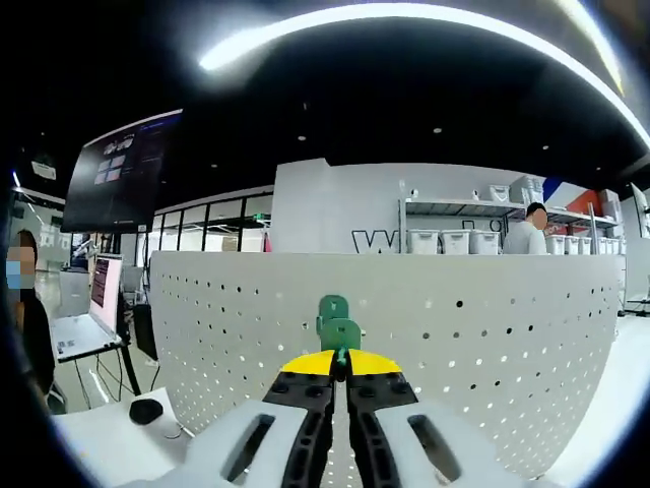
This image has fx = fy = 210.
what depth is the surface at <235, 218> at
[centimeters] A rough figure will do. Depth: 384 cm.
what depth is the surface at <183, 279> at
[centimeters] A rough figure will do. Depth: 23 cm.
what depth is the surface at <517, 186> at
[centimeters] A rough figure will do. Depth: 182 cm.
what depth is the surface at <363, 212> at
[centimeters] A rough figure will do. Depth: 268 cm.
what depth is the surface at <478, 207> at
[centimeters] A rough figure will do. Depth: 202 cm.
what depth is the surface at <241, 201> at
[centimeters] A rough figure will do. Depth: 384 cm.
